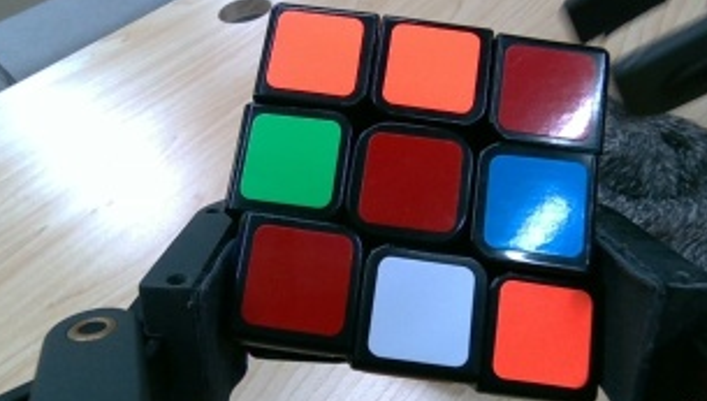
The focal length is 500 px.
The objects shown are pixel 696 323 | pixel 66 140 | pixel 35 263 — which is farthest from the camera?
pixel 66 140

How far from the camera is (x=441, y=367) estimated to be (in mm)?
79

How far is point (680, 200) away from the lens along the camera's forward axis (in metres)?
0.24

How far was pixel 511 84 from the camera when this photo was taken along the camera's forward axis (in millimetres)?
89

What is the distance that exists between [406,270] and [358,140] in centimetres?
2.4

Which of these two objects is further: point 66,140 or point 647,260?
point 66,140

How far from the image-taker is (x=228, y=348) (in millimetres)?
84

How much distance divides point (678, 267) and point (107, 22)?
2.18m

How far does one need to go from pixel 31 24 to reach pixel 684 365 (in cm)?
241.6

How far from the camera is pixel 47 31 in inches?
75.45

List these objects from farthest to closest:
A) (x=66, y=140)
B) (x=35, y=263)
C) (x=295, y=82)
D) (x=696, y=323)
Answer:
(x=66, y=140) > (x=35, y=263) > (x=295, y=82) > (x=696, y=323)

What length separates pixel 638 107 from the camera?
0.18m

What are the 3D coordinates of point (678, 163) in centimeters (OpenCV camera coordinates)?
(16.3, -1.8, 25.4)

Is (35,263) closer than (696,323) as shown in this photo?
No

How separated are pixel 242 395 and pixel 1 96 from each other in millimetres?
351

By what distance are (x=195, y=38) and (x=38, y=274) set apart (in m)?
0.24

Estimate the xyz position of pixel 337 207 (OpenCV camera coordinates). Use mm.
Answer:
(-3, 1, 86)

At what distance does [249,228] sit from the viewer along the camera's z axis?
8.5 cm

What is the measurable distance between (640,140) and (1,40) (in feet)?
7.28

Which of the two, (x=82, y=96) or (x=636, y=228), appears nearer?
(x=636, y=228)

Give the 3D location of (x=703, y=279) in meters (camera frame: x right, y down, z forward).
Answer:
(0.049, 0.011, 0.070)

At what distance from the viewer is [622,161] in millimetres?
258

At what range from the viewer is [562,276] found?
3.28 inches
